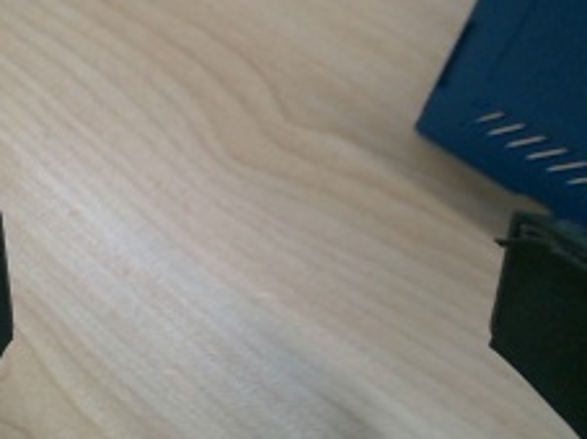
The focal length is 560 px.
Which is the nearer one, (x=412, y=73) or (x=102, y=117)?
(x=102, y=117)

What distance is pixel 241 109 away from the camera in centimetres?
19.2

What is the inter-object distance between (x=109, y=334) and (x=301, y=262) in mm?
58

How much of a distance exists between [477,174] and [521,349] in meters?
0.105

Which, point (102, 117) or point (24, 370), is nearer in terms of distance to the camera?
point (24, 370)

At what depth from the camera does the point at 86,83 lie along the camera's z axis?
18.9 centimetres

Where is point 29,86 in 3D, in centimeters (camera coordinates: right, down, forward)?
(-9.3, -4.7, 18.5)

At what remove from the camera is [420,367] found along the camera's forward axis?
15.6 cm

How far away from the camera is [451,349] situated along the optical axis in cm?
16.0

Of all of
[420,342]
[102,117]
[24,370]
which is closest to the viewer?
[24,370]

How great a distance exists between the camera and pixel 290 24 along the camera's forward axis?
0.216m

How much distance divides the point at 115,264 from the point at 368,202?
3.12 inches

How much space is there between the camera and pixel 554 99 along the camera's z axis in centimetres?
16.0

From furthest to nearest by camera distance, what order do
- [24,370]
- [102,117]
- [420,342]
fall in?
[102,117] → [420,342] → [24,370]

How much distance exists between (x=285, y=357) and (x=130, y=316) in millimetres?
43

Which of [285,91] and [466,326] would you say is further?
[285,91]

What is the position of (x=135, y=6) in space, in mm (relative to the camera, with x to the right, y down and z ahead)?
(-62, -84, 212)

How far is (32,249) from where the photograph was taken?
0.510ft

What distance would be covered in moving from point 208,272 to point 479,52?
0.097m

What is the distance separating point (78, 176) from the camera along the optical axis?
169 mm

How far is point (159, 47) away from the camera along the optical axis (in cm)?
20.2

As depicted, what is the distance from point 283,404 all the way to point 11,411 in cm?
6.9

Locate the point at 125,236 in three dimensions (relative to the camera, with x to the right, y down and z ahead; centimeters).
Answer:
(-5.0, 0.5, 16.2)
